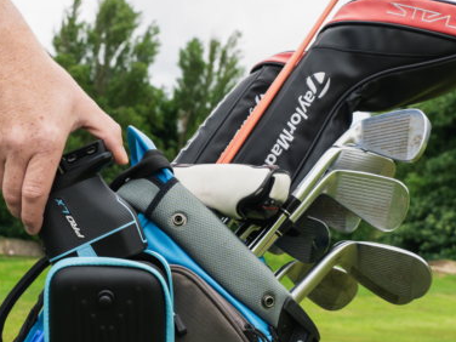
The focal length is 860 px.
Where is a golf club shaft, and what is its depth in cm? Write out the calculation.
Position in the image: (297, 201)
Edges: (256, 255), (337, 148)
Span in pixels = √((337 − 256)² + (255 − 148)²) = 134 px
True span ≈ 13.5 cm
Distance from the camera = focal length × true span / span in pixels = 860 × 13.5 / 134 = 86.6 cm
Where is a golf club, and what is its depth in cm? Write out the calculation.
Position in the image: (369, 138)
Edges: (250, 248), (422, 114)
Span in pixels = √((422 − 250)² + (248 − 114)²) = 218 px
True span ≈ 22.3 cm
Distance from the camera = focal length × true span / span in pixels = 860 × 22.3 / 218 = 88.0 cm
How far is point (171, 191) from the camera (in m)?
0.817
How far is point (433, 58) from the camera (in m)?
0.875
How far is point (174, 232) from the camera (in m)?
0.810
